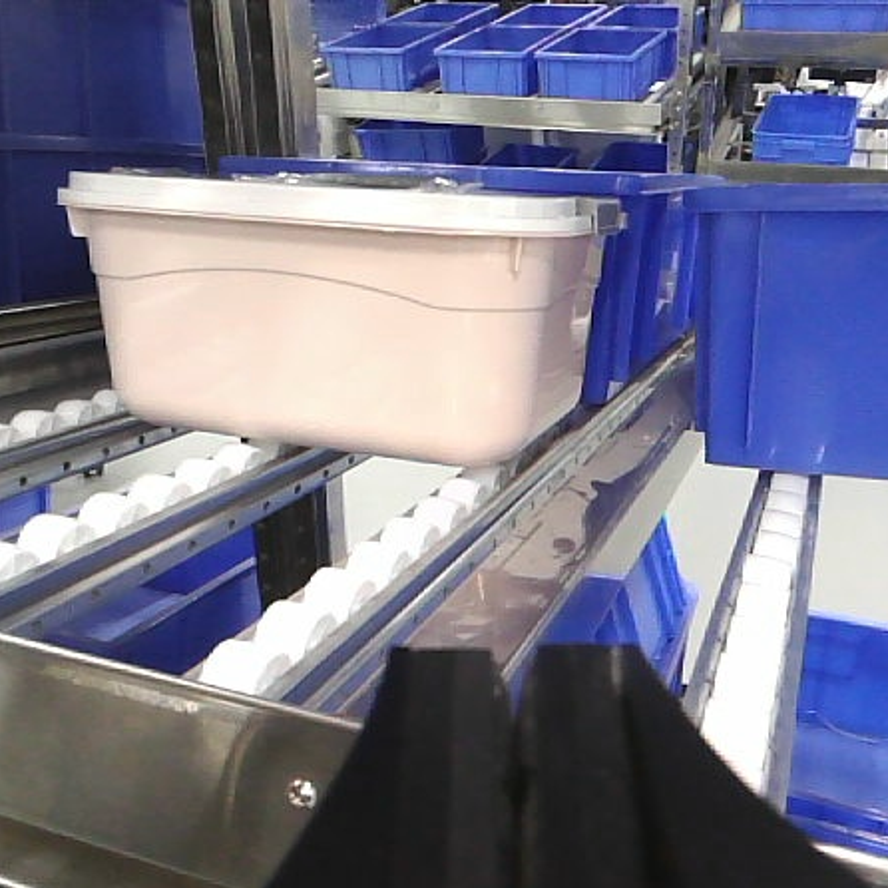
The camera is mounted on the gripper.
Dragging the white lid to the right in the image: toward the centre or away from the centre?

Toward the centre.

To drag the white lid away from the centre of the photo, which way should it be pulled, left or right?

Left.

